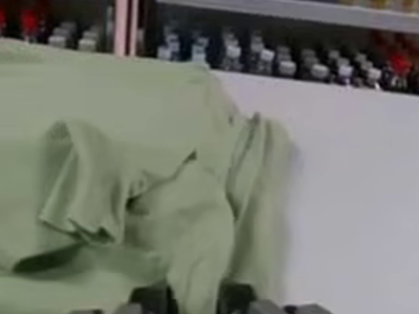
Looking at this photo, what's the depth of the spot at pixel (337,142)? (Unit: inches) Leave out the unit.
15
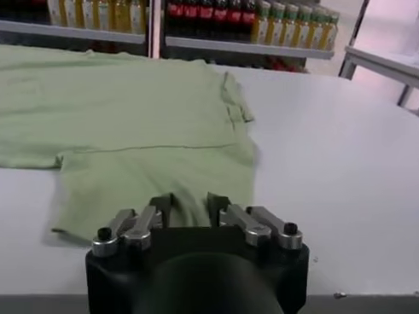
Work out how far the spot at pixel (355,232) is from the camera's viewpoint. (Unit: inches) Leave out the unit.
9
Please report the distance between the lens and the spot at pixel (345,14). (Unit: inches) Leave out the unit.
57
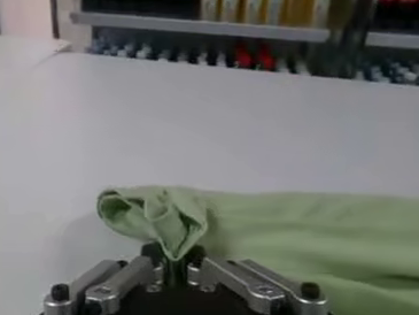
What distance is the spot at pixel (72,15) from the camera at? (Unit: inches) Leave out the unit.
51
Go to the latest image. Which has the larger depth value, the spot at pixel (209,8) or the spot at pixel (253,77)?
spot at pixel (209,8)
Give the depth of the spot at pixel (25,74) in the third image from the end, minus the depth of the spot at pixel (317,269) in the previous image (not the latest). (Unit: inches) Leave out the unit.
10
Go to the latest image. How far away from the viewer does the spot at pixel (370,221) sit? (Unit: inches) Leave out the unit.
11
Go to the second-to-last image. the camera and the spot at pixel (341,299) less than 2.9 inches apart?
No.
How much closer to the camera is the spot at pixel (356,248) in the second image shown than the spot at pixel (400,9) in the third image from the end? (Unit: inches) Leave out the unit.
43
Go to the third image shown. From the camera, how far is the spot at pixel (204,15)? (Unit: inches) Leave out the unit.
52
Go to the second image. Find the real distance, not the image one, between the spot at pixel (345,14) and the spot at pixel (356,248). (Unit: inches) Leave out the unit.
62
